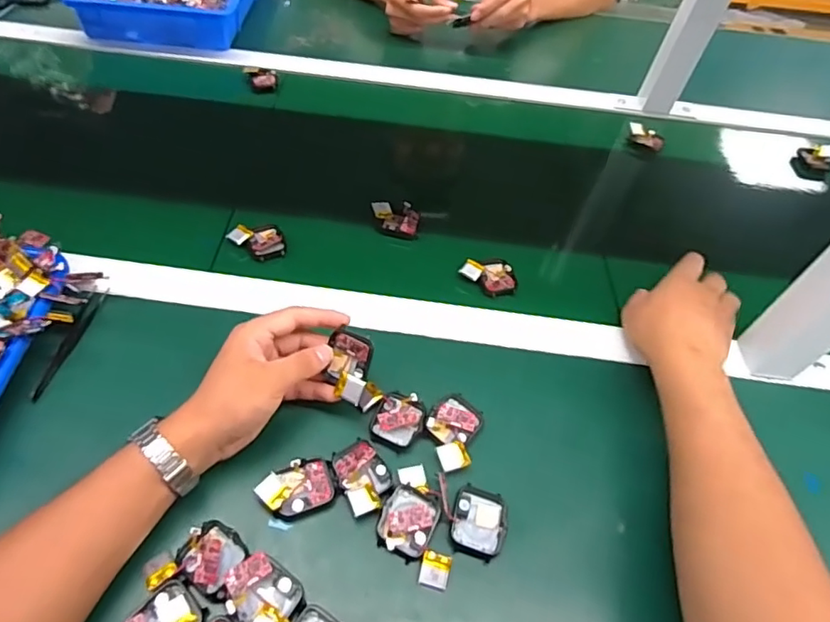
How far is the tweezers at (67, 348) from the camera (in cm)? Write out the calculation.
Edge pixels: (99, 293), (31, 401)
Actual size across the line of sight ~ 11.2 cm
Size in the image = sqrt((99 - 31)**2 + (401 - 293)**2) = 128 px
Focal length ~ 550 px
Depth = focal length * actual size / size in the image = 550 * 11.2 / 128 = 48.1 cm
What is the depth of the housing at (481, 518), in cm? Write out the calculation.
Edge pixels: (477, 488), (477, 557)
Actual size across the line of sight ~ 5.1 cm
Size in the image = 557 - 488 = 69 px
Depth = focal length * actual size / size in the image = 550 * 5.1 / 69 = 40.7 cm
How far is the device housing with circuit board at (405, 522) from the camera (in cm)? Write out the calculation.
Edge pixels: (429, 491), (401, 556)
Actual size across the line of sight ~ 5.1 cm
Size in the image = sqrt((429 - 401)**2 + (556 - 491)**2) = 71 px
Depth = focal length * actual size / size in the image = 550 * 5.1 / 71 = 39.5 cm
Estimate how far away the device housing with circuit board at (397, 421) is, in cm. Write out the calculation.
Edge pixels: (371, 420), (424, 420)
Actual size across the line of sight ~ 4.3 cm
Size in the image = 424 - 371 = 53 px
Depth = focal length * actual size / size in the image = 550 * 4.3 / 53 = 44.6 cm
